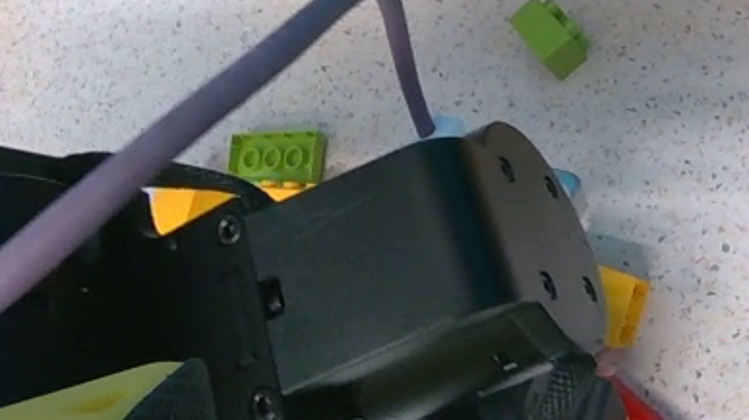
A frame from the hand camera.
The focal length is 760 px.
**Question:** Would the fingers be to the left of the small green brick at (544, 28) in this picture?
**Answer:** yes

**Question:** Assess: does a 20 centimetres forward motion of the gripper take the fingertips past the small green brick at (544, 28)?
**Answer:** no

